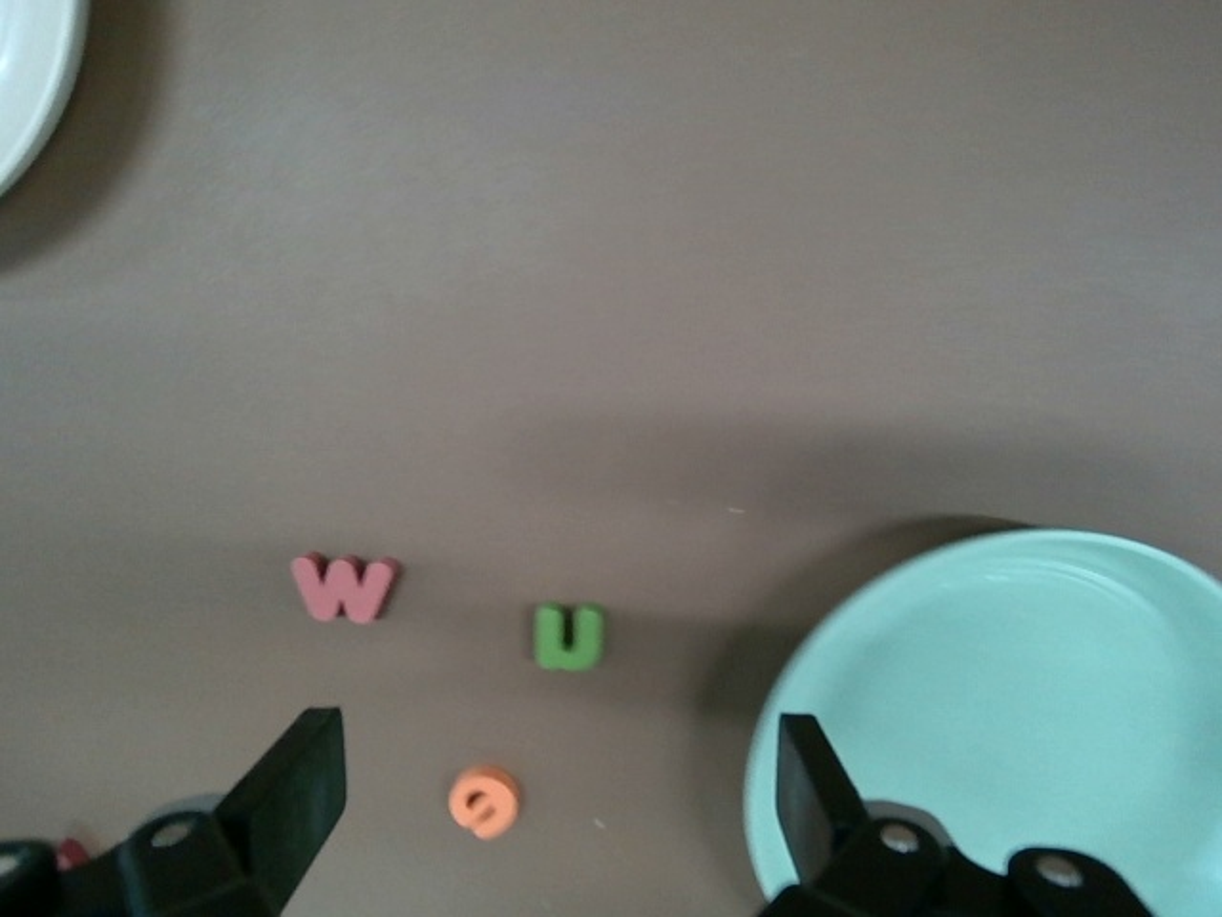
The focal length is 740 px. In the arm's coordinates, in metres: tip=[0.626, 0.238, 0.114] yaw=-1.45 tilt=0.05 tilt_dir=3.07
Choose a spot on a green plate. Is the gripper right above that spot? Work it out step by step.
Green plate: pixel (1011, 709)
Where the gripper would land: (586, 572)
Offset right in the image ~ 0.161 m
Offset up in the image ~ -0.055 m
Image right, in the arm's axes = (cos(yaw), sin(yaw)) = (cos(-1.45), sin(-1.45)) = (0.121, -0.993)
Image up, in the arm's axes = (-sin(yaw), cos(yaw)) = (0.993, 0.121)
Move = offset right * image right + offset up * image up = 0.161 * (0.121, -0.993) + (-0.055) * (0.993, 0.121) = (-0.035, -0.167) m
New position = tip + move = (0.626, 0.238) + (-0.035, -0.167) = (0.591, 0.071) m
Distance to move = sqrt((-0.035)**2 + (-0.167)**2) = 0.171 m
Lined up (within 0.02 m)? 0.171 >= 0.02, so no
